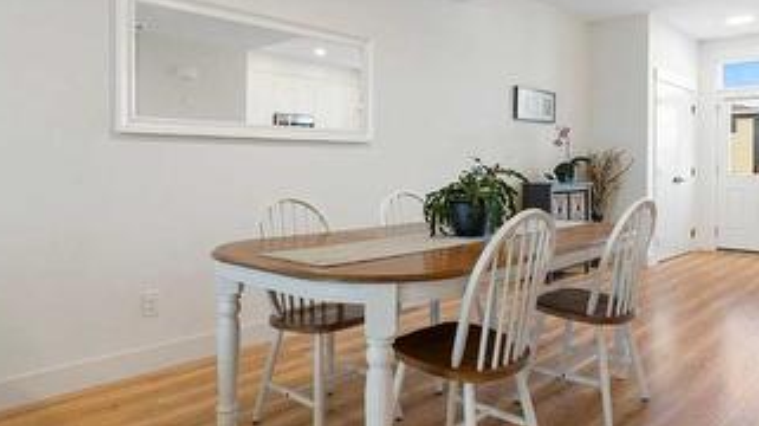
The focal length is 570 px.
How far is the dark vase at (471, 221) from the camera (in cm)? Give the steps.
Edges: (468, 201), (468, 238)
Real size ≈ 15.0 cm
Size in pixels = 238 - 201 = 37 px
Depth = focal length * real size / size in pixels = 570 * 15.0 / 37 = 231.1 cm
